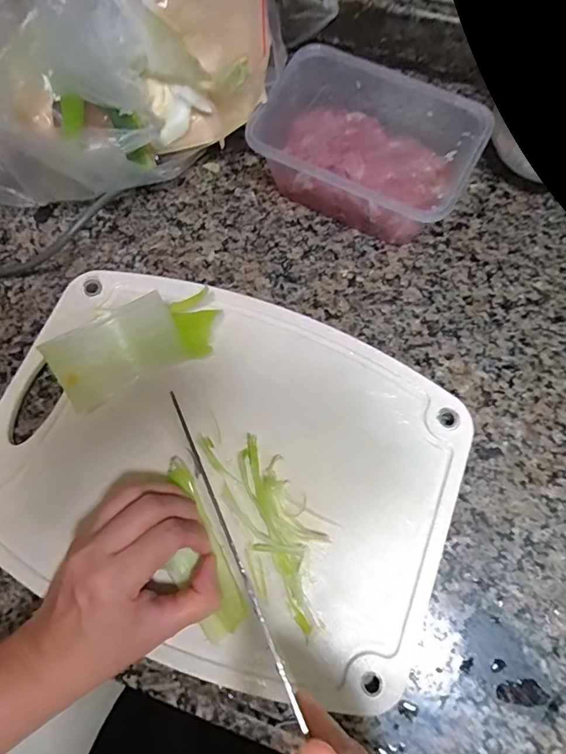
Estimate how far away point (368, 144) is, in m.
0.34
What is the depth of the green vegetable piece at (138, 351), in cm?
33.9
